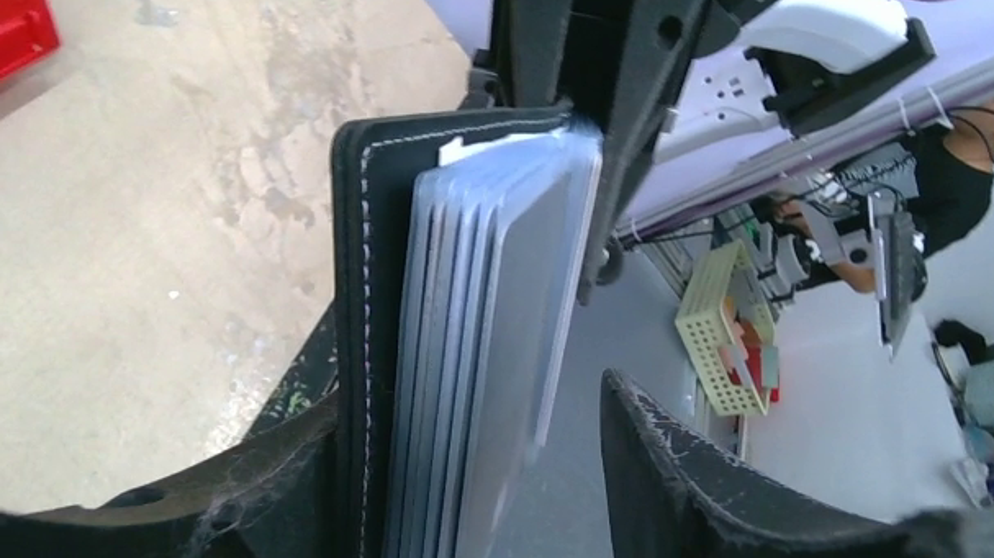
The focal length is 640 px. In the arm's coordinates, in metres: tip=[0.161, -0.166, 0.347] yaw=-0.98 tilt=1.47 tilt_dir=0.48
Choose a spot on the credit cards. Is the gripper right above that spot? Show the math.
Credit cards: at (492, 369)
Going straight down, the gripper lands at: (30, 555)
Offset right in the image ≈ -0.036 m (as if seen from straight overhead; perspective puts the point's pixel right of the landing spot)
Offset up in the image ≈ -0.019 m (as if seen from straight overhead; perspective puts the point's pixel above the landing spot)
Image right, in the arm's axes = (cos(yaw), sin(yaw)) = (cos(-0.98), sin(-0.98)) = (0.557, -0.830)
Image up, in the arm's axes = (-sin(yaw), cos(yaw)) = (0.830, 0.557)
Move = offset right × image right + offset up × image up = -0.036 × (0.557, -0.830) + (-0.019) × (0.830, 0.557) = (-0.036, 0.019) m
Target = tip + move = (0.161, -0.166) + (-0.036, 0.019) = (0.125, -0.147) m
Distance to move = √((-0.036)² + 0.019²) = 0.041 m
Lined up (within 0.02 m)? 0.041 ≥ 0.02, so no
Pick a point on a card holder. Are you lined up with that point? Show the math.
Card holder: at (354, 369)
Going straight down, the gripper lands at: (30, 555)
Offset right in the image ≈ -0.055 m (as if seen from straight overhead; perspective puts the point's pixel right of the landing spot)
Offset up in the image ≈ -0.025 m (as if seen from straight overhead; perspective puts the point's pixel above the landing spot)
Image right, in the arm's axes = (cos(yaw), sin(yaw)) = (cos(-0.98), sin(-0.98)) = (0.557, -0.830)
Image up, in the arm's axes = (-sin(yaw), cos(yaw)) = (0.830, 0.557)
Move = offset right × image right + offset up × image up = -0.055 × (0.557, -0.830) + (-0.025) × (0.830, 0.557) = (-0.051, 0.032) m
Target = tip + move = (0.161, -0.166) + (-0.051, 0.032) = (0.110, -0.134) m
Distance to move = √((-0.051)² + 0.032²) = 0.060 m
Lined up (within 0.02 m)? 0.060 ≥ 0.02, so no
